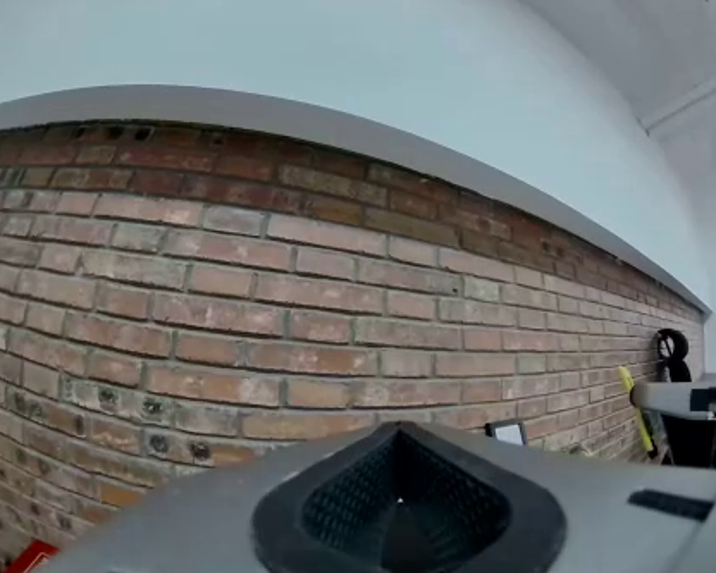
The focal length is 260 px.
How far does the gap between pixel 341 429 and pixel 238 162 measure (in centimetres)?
54.9

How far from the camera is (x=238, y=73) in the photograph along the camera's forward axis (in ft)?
1.18

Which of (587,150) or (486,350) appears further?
(587,150)

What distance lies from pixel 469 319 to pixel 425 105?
18.29 inches

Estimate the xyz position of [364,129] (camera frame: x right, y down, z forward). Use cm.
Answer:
(0.6, -28.4, 43.0)

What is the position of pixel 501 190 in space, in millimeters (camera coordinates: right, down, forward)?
(334, -231, 534)

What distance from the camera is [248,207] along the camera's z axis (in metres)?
0.47

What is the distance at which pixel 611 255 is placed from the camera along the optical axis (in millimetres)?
778

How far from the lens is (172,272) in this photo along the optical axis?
418 millimetres

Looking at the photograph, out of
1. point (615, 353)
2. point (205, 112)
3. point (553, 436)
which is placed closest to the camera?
point (205, 112)

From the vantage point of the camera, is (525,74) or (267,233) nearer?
(267,233)

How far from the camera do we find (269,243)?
47.0 cm

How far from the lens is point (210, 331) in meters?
0.42

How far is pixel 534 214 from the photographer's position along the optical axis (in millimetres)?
601

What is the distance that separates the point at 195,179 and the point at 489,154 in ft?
1.96

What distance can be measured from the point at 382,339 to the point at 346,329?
0.07 m

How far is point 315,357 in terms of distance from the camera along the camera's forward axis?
45.0 centimetres

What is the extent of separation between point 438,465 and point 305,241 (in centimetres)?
45.3

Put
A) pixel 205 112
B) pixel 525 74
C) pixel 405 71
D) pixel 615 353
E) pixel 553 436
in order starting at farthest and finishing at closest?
pixel 615 353 → pixel 525 74 → pixel 553 436 → pixel 405 71 → pixel 205 112

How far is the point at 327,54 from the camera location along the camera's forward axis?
41.4 cm

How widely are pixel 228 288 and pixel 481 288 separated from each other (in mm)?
530

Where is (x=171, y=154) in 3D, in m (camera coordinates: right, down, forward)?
(-0.389, -0.268, 0.450)

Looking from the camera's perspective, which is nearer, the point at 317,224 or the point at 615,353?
the point at 317,224
